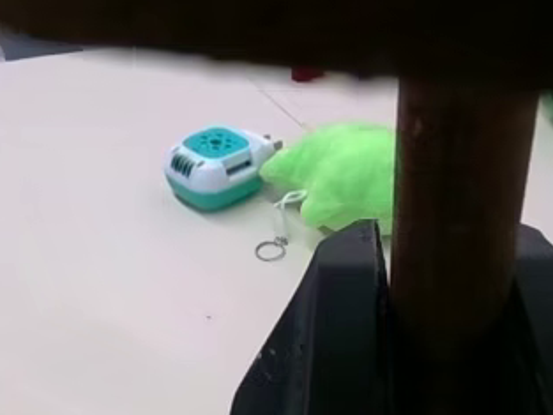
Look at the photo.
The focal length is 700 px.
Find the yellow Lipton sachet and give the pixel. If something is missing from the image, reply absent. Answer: absent
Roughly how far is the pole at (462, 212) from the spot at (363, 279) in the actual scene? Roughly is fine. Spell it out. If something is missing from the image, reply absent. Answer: sixteen millimetres
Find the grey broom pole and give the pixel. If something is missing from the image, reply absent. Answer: absent
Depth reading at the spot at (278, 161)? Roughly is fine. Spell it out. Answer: four hundred twenty-eight millimetres
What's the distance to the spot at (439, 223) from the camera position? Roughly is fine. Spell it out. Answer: sixty-four millimetres
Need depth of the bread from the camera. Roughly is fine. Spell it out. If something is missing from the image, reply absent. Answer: absent
